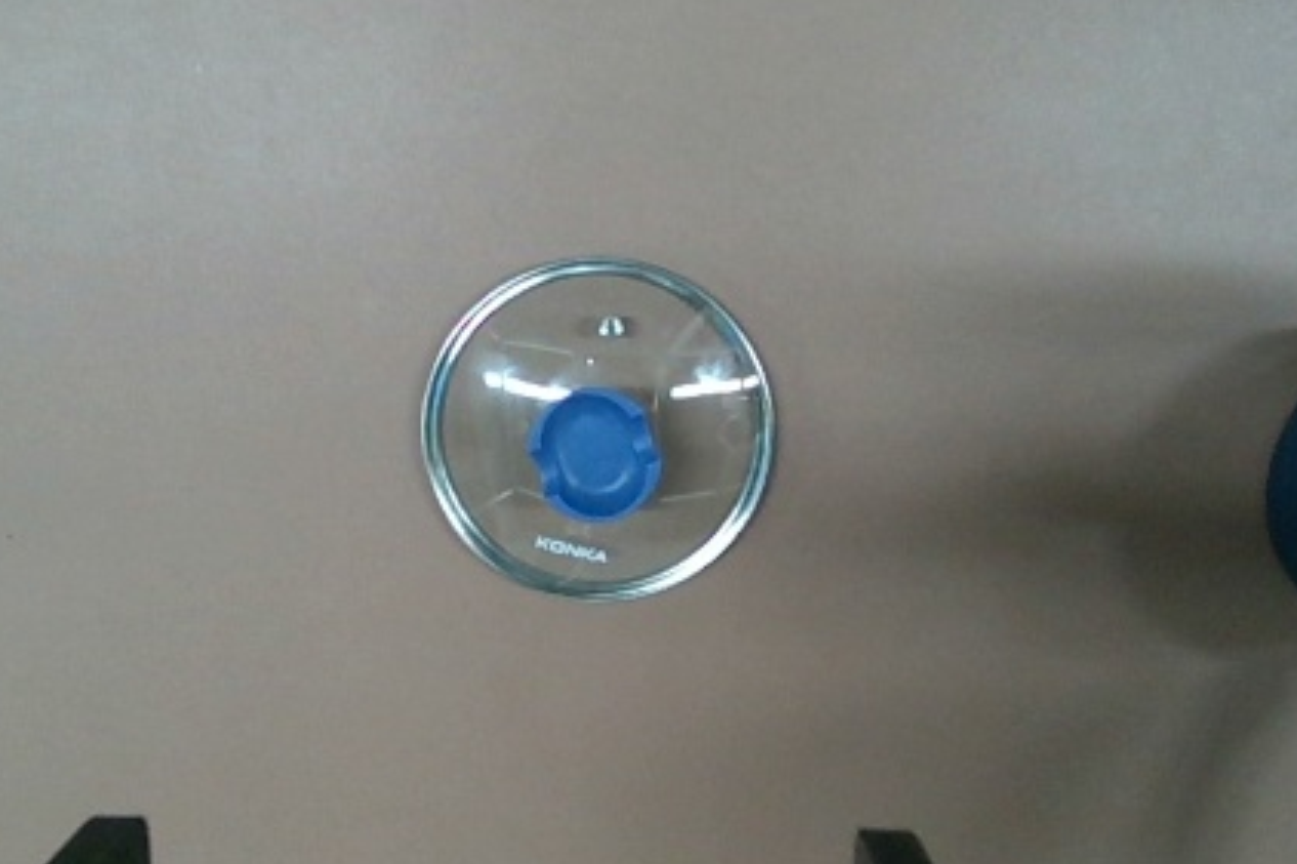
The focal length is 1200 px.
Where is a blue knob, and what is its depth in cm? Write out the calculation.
Location: (591, 447)
Edge pixels: (574, 391), (615, 517)
Size in pixels = √((615 - 574)² + (517 - 391)²) = 133 px
Real size ≈ 6.0 cm
Depth = focal length × real size / size in pixels = 1200 × 6.0 / 133 = 54.1 cm
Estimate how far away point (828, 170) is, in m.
0.564
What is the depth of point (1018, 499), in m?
0.593
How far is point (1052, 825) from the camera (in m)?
0.629
